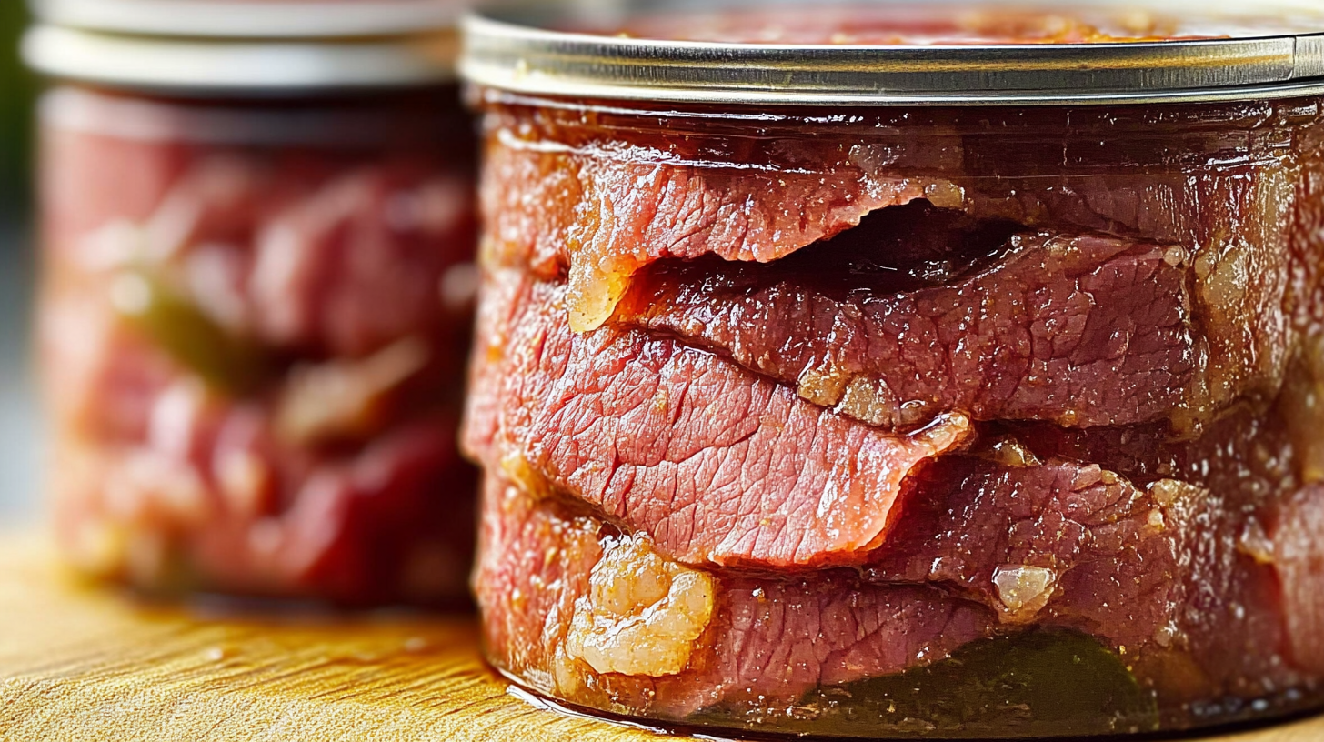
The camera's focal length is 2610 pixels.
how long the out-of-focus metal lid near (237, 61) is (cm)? 8.0
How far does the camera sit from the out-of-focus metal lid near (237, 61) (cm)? 48.7
